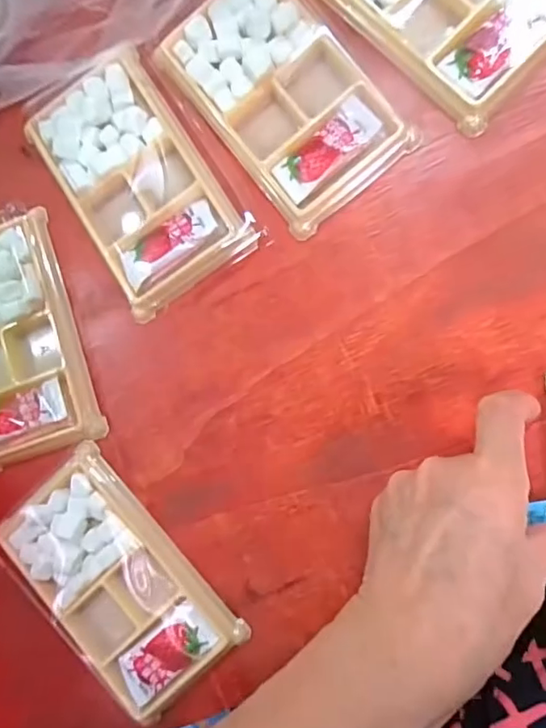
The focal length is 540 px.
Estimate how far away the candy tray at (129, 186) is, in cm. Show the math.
Endpoints: (72, 83), (202, 279)
Real size ≈ 12.6 cm
Size in pixels = √((202 - 72)² + (279 - 83)²) = 235 px
Distance from the camera = focal length · real size / size in pixels = 540 · 12.6 / 235 = 29.0 cm
